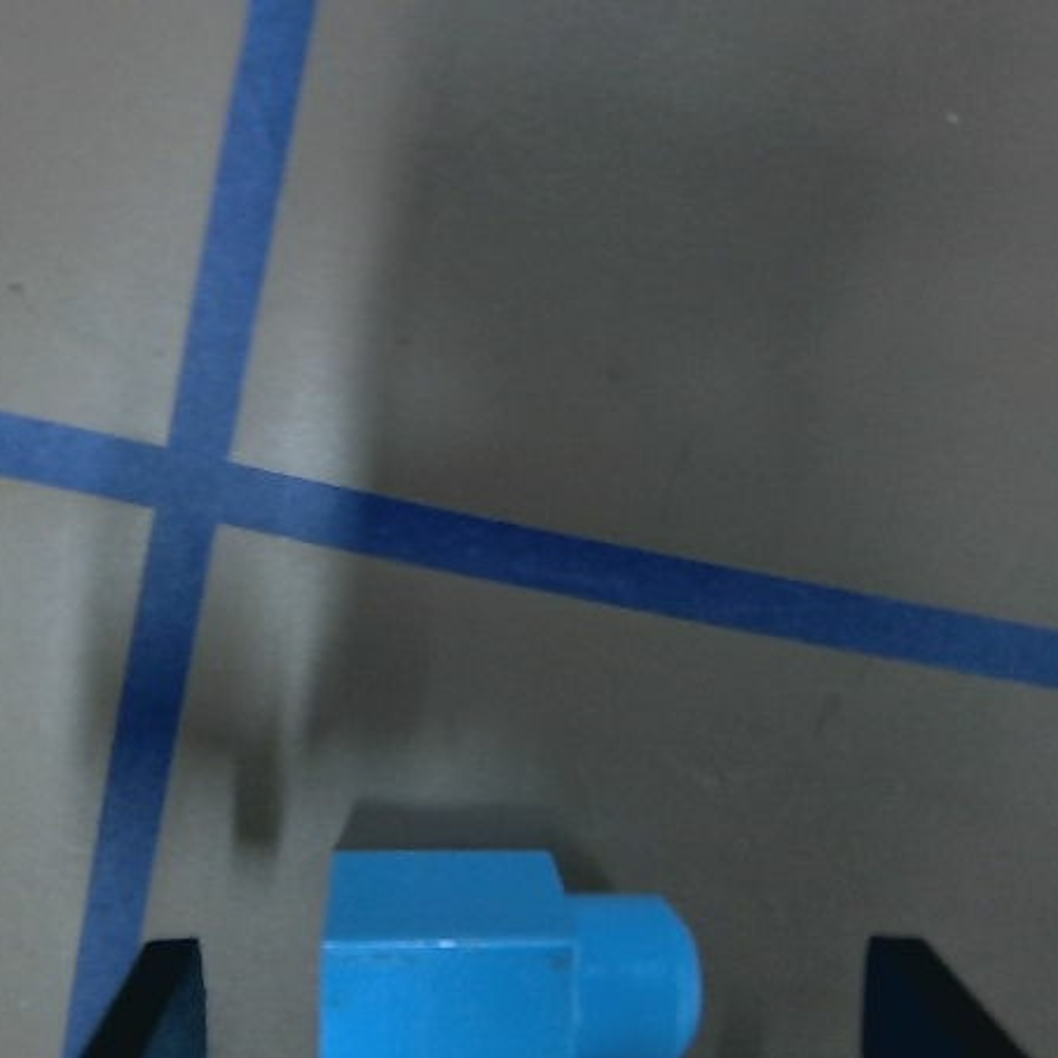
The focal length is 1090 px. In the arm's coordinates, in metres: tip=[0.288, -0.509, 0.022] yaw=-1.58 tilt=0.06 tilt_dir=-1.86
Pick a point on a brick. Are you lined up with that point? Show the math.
Brick: pixel (450, 984)
Going straight down, the gripper lands at: (542, 955)
Offset right in the image ≈ -0.014 m
Offset up in the image ≈ -0.002 m
Image right, in the arm's axes = (cos(yaw), sin(yaw)) = (cos(-1.58), sin(-1.58)) = (-0.009, -1.000)
Image up, in the arm's axes = (-sin(yaw), cos(yaw)) = (1.000, -0.009)
Move = offset right × image right + offset up × image up = -0.014 × (-0.009, -1.000) + (-0.002) × (1.000, -0.009) = (-0.002, 0.014) m
Target = tip + move = (0.288, -0.509) + (-0.002, 0.014) = (0.286, -0.495) m
Distance to move = √((-0.002)² + 0.014²) = 0.014 m
Lined up (within 0.02 m)? 0.014 < 0.02, so yes
